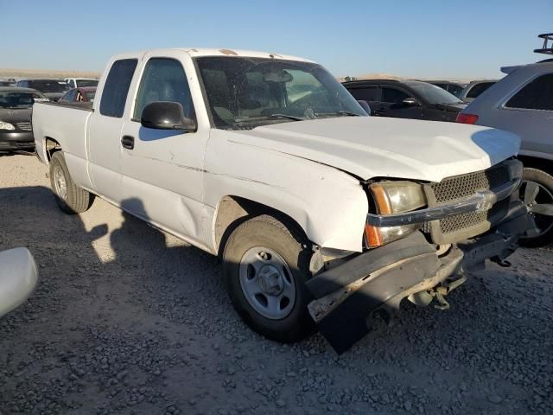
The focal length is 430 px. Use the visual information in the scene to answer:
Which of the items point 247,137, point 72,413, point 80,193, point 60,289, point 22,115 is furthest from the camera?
point 22,115

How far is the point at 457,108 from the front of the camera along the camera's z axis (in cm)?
834

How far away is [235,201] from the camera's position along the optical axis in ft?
10.2

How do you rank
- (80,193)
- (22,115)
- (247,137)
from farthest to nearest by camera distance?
(22,115), (80,193), (247,137)

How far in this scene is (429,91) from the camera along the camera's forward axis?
9234 mm

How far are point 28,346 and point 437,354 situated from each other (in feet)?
9.16

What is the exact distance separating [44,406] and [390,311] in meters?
2.02

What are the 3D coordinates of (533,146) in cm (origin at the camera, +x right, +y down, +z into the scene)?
(262, -62, 438)

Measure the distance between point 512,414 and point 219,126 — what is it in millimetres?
2573

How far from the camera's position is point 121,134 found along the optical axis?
13.3 ft

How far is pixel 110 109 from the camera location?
173 inches

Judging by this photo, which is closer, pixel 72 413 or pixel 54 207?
pixel 72 413

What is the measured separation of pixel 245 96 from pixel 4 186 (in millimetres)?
6142

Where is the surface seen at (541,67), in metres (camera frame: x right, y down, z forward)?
(2.81, -1.48, 4.56)

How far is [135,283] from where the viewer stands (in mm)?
3926

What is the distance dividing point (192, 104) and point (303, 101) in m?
1.01

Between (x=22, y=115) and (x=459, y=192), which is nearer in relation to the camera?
(x=459, y=192)

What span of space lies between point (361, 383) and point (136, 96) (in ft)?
10.3

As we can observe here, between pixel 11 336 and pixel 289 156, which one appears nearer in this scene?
pixel 289 156

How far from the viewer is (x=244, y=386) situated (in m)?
2.62

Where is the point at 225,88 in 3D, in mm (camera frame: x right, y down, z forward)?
(-402, -944, 3420)

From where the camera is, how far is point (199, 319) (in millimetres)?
3348

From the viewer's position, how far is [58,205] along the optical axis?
607cm
